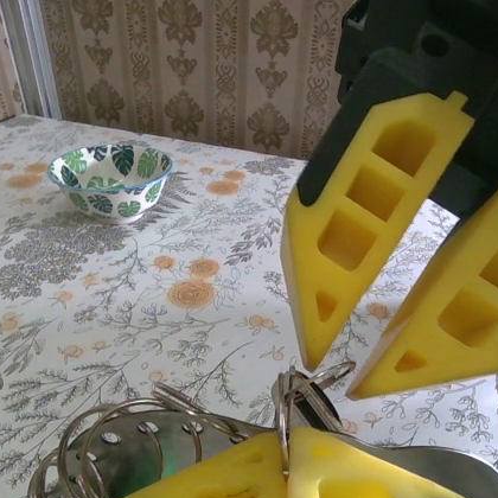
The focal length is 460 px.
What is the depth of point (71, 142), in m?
0.659
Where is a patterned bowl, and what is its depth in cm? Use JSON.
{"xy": [110, 196], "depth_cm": 43.5}
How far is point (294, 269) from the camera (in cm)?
10.0
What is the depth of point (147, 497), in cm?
6.8
